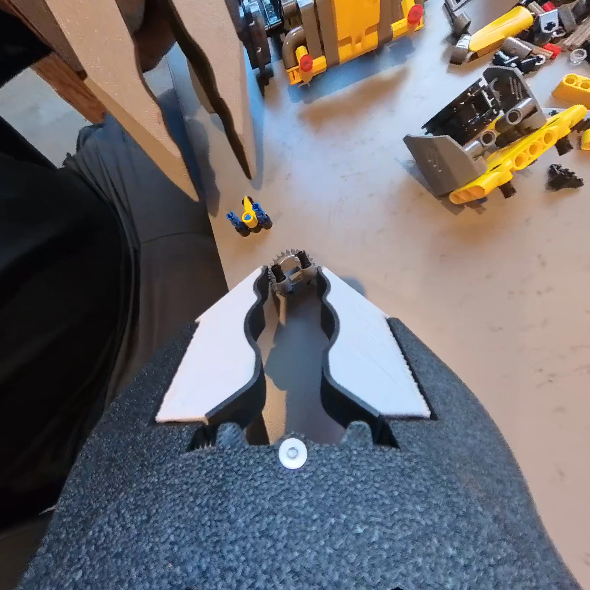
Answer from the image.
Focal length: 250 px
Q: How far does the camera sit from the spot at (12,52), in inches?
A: That's 10.6 in.
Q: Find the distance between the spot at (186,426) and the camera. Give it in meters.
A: Close to 0.060 m.
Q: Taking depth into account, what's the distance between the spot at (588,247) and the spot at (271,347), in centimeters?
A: Straight line: 18.0 cm.
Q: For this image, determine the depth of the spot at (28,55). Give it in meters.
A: About 0.282 m.
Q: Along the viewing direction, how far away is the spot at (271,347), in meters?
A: Depth: 0.153 m.
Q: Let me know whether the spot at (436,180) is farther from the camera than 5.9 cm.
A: yes
